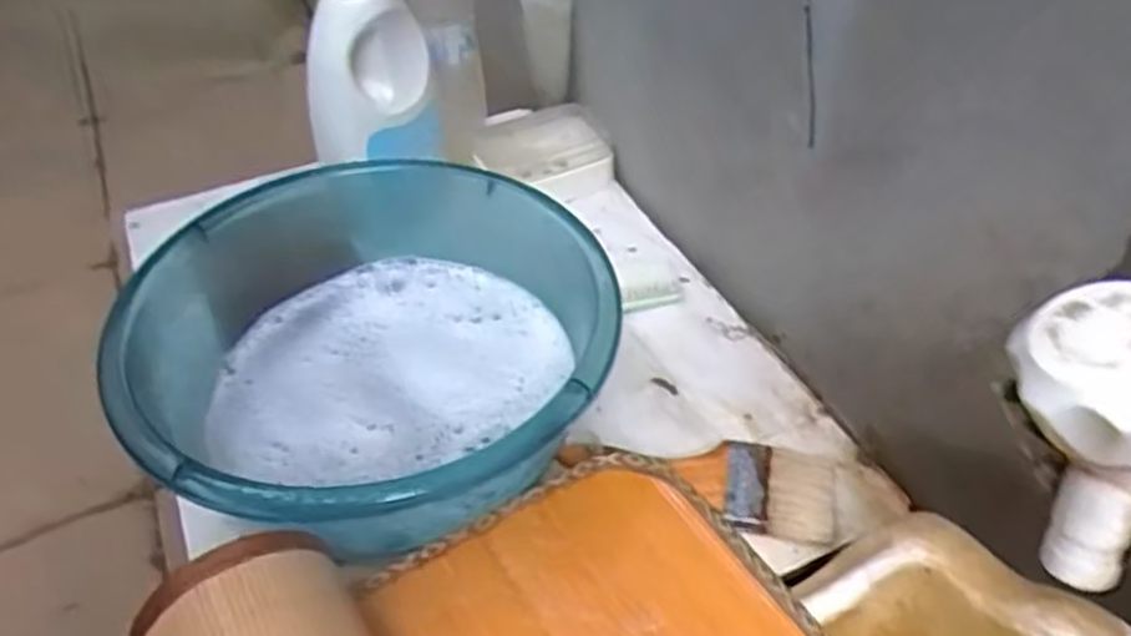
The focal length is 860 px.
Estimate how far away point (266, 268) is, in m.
0.551
